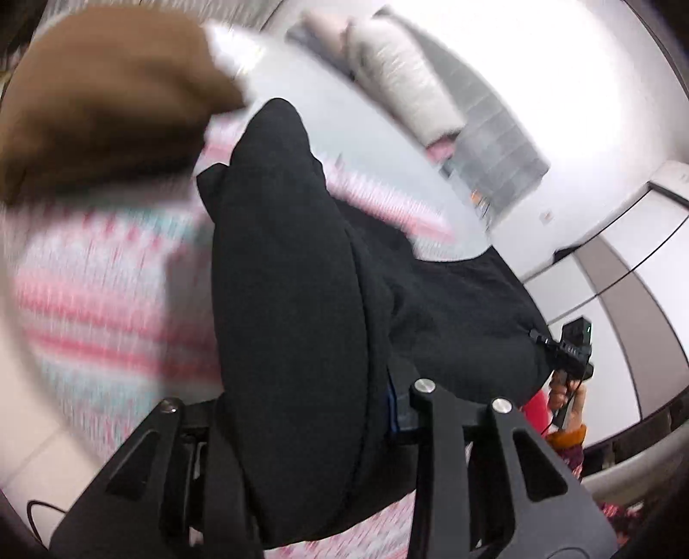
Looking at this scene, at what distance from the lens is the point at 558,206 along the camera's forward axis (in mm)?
1431

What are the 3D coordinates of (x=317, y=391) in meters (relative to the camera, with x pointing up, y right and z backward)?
(-0.034, -0.006, -0.072)

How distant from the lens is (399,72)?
110.2 cm

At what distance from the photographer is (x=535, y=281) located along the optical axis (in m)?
1.64

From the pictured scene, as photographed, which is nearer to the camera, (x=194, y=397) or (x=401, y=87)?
(x=194, y=397)

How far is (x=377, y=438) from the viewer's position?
71 millimetres

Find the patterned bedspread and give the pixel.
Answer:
(108,293)

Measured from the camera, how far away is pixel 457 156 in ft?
5.13

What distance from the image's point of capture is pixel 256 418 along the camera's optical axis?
2.48 inches

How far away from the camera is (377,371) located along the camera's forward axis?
8.2 centimetres

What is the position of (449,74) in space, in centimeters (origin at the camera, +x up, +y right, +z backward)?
(141.3, 79.9, -136.0)

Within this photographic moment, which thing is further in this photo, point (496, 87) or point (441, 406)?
point (496, 87)

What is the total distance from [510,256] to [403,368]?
7.128 ft

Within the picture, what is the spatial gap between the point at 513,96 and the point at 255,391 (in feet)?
7.21

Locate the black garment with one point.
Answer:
(293, 301)

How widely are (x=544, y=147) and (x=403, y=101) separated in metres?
1.15

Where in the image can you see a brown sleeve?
(108, 99)

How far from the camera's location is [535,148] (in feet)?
4.42

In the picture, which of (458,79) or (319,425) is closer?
(319,425)

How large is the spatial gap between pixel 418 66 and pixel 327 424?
65.59 inches
